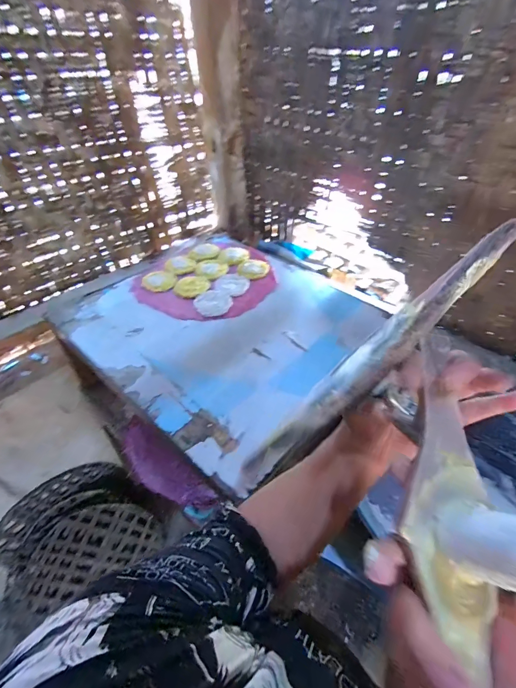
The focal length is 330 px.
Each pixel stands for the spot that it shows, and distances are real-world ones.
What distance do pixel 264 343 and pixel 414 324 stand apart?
0.454m

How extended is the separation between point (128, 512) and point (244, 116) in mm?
1364

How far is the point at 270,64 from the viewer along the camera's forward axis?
871mm

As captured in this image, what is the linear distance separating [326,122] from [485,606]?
3.171 ft

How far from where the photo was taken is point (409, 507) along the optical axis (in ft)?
0.658

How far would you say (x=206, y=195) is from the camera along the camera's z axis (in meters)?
1.152

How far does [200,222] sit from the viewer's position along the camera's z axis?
1180mm

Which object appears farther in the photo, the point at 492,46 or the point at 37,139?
the point at 37,139

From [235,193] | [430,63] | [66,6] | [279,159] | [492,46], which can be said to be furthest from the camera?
[235,193]

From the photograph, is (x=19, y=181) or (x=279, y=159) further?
(x=279, y=159)

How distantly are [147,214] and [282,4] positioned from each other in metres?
0.618

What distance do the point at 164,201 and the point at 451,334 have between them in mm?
938

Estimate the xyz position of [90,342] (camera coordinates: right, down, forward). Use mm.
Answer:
(-328, -2, 642)

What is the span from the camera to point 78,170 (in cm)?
86.5

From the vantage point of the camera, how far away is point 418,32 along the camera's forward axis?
0.616 meters

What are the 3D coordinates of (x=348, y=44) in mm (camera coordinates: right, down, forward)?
(195, -646, 710)

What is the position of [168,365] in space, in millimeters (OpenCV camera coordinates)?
(-166, 39, 609)

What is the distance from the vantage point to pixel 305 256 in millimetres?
1182

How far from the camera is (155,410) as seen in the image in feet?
1.767

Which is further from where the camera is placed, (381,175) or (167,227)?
(167,227)

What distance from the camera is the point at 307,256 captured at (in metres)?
1.180

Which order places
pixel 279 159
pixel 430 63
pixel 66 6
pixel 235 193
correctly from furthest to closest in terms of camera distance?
pixel 235 193, pixel 279 159, pixel 66 6, pixel 430 63

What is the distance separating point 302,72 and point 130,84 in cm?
44.1
